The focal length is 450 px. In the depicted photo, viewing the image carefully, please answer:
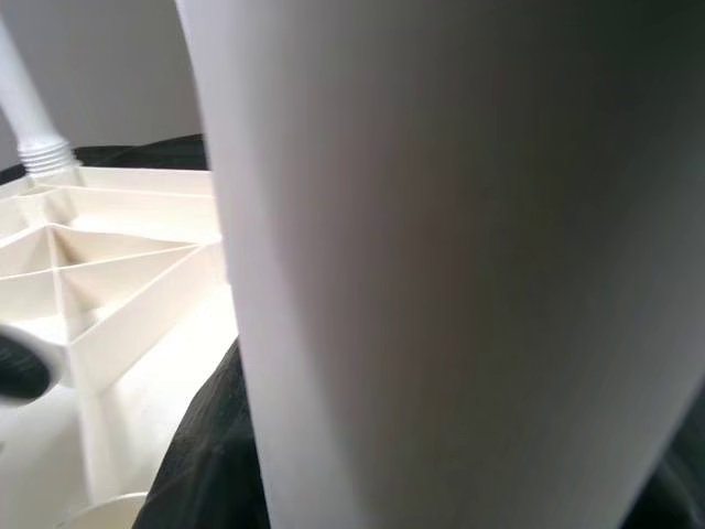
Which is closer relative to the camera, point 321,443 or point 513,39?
point 513,39

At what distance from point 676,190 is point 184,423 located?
7.1cm

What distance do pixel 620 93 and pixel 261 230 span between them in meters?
0.042

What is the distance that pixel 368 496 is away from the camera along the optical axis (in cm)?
6.5

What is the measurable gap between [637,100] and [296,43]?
0.115 feet

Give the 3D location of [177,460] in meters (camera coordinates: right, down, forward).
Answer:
(-0.024, 0.028, 0.061)

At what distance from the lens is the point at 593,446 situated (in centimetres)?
6.2

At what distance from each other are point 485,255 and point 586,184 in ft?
0.043

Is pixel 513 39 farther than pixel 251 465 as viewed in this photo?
No

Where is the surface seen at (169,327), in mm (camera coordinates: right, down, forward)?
(-111, 41, 269)

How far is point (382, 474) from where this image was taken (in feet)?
0.209

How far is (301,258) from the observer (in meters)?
0.054

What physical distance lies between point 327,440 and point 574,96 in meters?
0.052

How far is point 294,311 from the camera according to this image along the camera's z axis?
0.057 metres

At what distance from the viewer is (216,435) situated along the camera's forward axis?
0.064 meters

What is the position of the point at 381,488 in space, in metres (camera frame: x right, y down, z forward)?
(0.004, 0.033, 0.065)

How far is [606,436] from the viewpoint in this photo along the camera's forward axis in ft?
0.204

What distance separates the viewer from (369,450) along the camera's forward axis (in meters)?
0.062

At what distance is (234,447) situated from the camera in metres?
0.063

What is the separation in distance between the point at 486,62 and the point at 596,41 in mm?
11
